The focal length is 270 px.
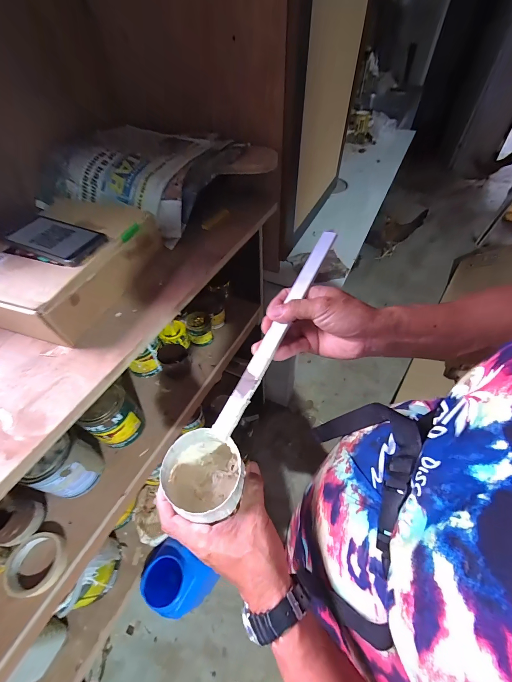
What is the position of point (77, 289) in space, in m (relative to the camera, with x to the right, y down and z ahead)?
(-0.247, -0.070, 0.384)

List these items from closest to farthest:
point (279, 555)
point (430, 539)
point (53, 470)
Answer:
point (430, 539), point (279, 555), point (53, 470)

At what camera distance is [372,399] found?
1424mm

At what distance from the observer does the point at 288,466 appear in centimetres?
132.9

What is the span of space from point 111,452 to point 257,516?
0.48 m

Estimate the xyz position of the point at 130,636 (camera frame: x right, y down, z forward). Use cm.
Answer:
(-45.1, 106.4, 92.7)

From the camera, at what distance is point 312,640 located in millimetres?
236

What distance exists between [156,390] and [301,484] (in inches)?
31.40

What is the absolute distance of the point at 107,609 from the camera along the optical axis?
70.8cm

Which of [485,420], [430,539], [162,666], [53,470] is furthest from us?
[162,666]

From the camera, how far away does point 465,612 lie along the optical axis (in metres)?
0.13

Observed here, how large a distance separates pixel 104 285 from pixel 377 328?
1.263ft

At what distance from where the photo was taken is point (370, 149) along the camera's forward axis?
152.3 cm

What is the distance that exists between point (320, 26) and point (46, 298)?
54.5 cm

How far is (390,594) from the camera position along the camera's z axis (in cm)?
18.0

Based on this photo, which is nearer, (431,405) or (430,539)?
(430,539)

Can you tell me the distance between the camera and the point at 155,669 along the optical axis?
0.88 metres

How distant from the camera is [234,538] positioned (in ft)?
0.88

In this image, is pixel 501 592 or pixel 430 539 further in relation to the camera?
pixel 430 539

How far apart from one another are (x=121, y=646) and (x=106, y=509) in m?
0.81

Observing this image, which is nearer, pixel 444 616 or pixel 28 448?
pixel 444 616

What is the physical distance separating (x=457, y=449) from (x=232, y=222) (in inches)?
23.10

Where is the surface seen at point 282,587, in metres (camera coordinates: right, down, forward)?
(0.025, 0.238, 0.251)
